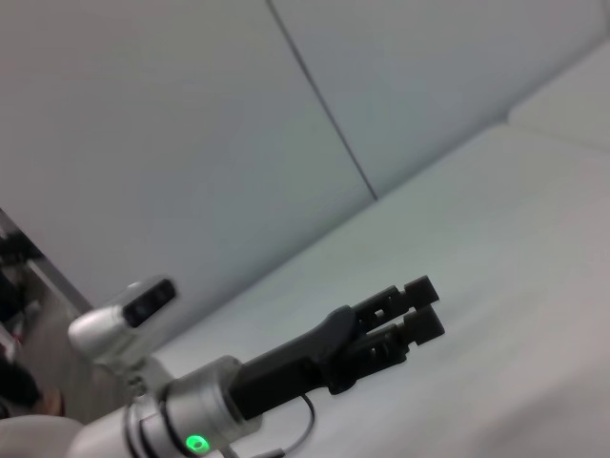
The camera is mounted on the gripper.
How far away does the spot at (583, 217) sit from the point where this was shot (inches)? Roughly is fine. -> 21 in
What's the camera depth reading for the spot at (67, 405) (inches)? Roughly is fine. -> 84 in
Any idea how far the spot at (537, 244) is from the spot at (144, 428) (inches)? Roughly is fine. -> 15 in
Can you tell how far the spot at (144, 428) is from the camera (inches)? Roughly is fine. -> 14 in
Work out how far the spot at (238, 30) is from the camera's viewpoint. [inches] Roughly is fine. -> 27 in
